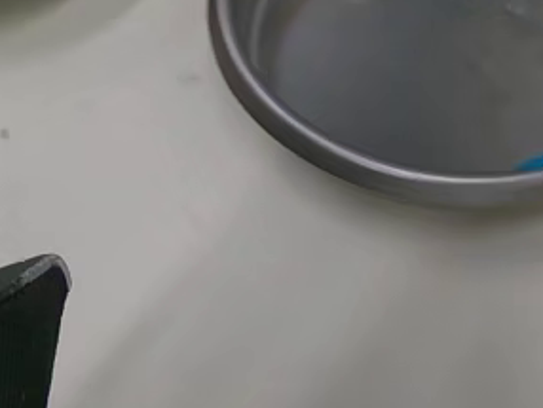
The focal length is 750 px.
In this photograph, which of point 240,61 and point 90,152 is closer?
point 240,61

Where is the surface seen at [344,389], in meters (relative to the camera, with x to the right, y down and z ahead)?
(0.016, 0.040, 0.159)

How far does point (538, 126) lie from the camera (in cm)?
17.8

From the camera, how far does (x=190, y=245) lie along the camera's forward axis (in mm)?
178

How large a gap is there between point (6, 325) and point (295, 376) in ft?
0.304

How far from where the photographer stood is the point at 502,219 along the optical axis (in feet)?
0.558

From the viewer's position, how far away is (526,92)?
18.3 cm

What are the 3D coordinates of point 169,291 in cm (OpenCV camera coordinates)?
(-2.4, 2.1, 17.4)

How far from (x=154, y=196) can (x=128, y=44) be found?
4.6 centimetres

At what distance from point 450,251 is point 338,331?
0.032m

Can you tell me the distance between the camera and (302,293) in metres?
0.170

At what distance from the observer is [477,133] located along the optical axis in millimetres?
178

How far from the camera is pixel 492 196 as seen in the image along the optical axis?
0.507 feet

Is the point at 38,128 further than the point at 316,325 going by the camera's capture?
Yes

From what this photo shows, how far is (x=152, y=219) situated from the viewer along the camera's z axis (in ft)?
0.596

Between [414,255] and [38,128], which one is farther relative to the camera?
[38,128]

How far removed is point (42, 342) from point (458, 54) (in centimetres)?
13.6

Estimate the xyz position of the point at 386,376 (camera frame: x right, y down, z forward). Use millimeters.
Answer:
(25, 37, 159)

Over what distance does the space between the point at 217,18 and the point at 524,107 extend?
0.254 feet

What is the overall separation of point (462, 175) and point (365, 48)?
52mm

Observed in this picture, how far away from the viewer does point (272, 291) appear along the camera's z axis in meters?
0.171
